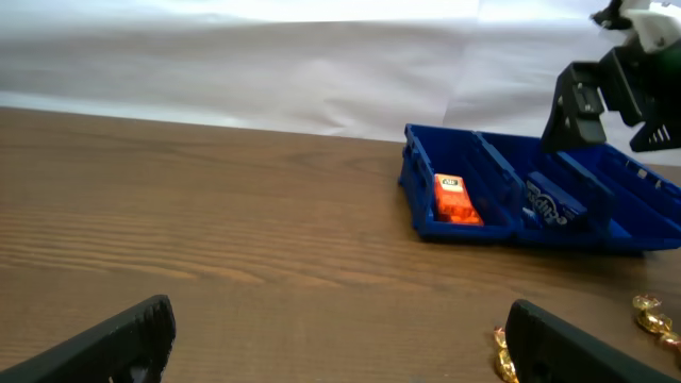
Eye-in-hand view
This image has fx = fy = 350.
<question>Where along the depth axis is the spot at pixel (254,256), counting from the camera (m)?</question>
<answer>It's 0.347 metres away.</answer>
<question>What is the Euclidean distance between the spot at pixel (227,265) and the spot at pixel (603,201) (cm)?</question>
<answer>My estimate is 40.3 centimetres.</answer>
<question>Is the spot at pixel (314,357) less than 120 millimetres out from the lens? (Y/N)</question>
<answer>N</answer>
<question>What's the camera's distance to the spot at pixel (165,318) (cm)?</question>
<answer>Around 9.7 centimetres.</answer>
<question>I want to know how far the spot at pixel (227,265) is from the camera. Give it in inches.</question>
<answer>Maybe 13.1 inches.</answer>
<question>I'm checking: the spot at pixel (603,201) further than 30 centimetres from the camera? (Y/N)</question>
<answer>Y</answer>
